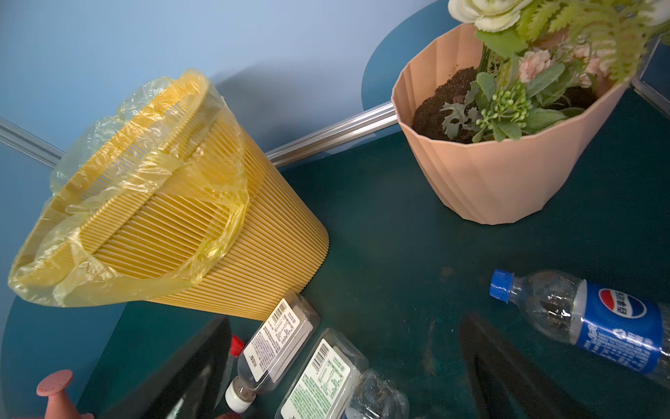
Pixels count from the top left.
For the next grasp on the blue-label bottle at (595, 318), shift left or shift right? Right.
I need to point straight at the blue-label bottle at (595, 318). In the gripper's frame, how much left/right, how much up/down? Right 21.9 centimetres, then down 9.2 centimetres.
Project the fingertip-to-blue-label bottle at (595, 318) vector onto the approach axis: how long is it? 6.7 centimetres.
